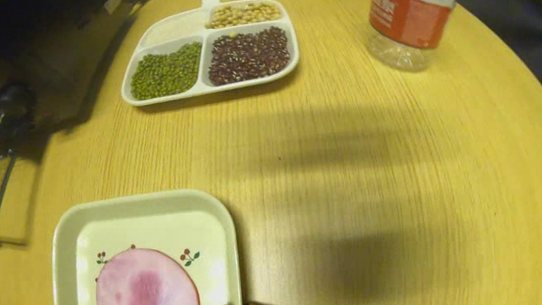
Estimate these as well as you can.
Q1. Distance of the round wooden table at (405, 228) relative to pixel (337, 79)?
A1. 13.0 centimetres

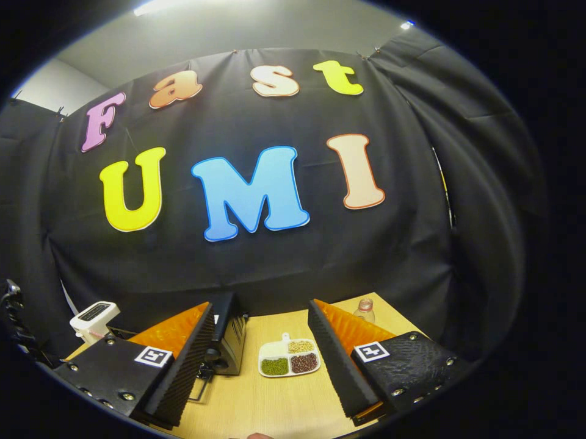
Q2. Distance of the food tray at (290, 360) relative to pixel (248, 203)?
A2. 51.9 centimetres

